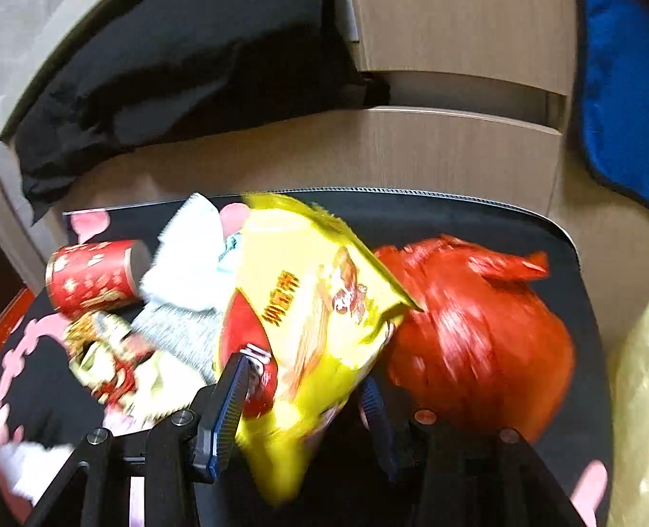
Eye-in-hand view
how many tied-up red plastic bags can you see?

there is one tied-up red plastic bag.

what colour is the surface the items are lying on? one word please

black

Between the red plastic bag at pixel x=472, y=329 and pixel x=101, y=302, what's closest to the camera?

I'd say the red plastic bag at pixel x=472, y=329.

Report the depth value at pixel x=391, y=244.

Estimated at 21.2 centimetres.

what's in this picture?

a yellow snack bag, a red plastic bag, a red patterned paper cup and some crumpled cloths or wipes sit on a black and pink surface, with black gripper jaws at the bottom.

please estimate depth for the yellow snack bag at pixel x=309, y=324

It's 9.9 centimetres away.

